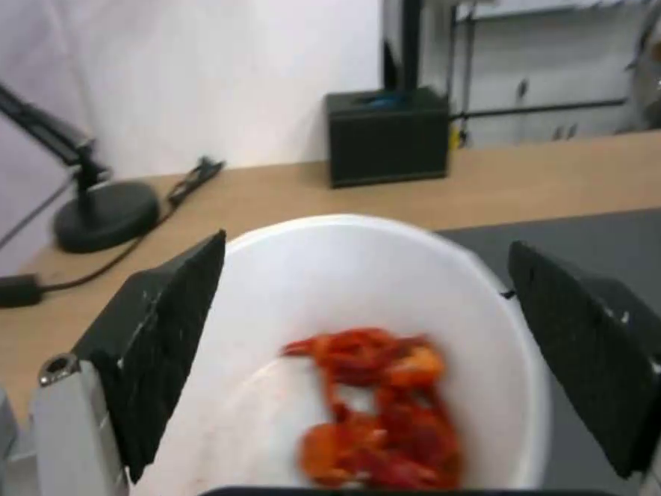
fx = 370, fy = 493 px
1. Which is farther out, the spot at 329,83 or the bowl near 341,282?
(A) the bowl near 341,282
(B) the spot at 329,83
B
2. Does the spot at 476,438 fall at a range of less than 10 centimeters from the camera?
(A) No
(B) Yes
A
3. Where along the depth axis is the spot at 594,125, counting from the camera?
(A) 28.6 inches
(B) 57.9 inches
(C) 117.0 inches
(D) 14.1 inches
C
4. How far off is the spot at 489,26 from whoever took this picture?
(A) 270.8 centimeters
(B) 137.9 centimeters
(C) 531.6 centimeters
A
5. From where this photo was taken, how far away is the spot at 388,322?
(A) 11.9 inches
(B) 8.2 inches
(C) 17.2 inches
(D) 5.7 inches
A
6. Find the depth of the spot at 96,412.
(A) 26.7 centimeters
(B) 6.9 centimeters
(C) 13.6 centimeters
B
